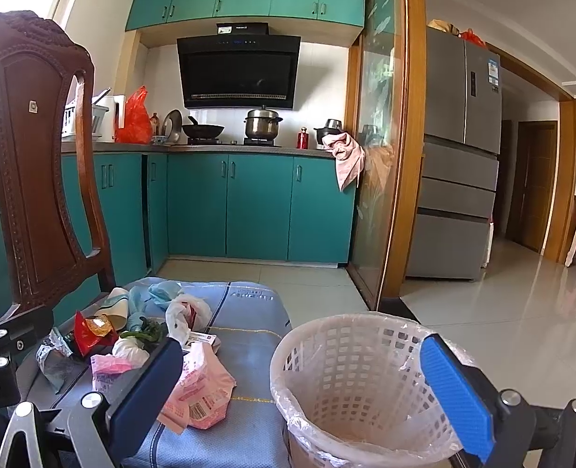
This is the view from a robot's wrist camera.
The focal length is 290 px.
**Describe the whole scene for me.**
A gripper is held over a chair seat that has a pile of crumpled wrappers and other litter on it, next to a pale, open-topped basket lined with a clear bag. Behind them is a kitchen with teal cabinets, a black range hood and pots on the counter. A tall grey refrigerator stands to the right, near a doorway with a wooden frame.

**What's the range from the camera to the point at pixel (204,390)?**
0.276 m

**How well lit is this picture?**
Bright and evenly lit

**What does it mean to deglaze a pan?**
Adding liquid to loosen the browned bits

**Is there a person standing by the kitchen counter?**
No, nobody is standing by the counter.

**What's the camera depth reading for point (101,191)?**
1.028 m

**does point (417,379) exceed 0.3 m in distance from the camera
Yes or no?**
yes

